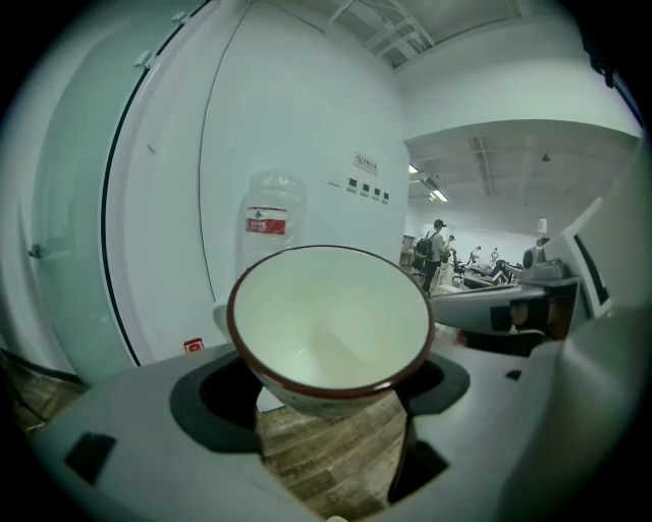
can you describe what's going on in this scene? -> a wide fisheye view shows a cup with a dark rim right in front of a gripper, with a clear plastic bottle behind it. around them is an indoor space with plain walls and a glass door on the left. in the background on the right, a person in a cap wearing a backpack stands near some equipment.
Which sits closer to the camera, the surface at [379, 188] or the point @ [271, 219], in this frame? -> The point @ [271, 219].
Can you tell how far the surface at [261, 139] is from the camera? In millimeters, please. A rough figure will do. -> 629 mm.
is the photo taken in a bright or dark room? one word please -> bright
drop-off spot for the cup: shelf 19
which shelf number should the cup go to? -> the cup should go to shelf 19.
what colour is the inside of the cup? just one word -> white
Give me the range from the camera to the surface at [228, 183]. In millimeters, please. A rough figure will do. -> 606 mm.
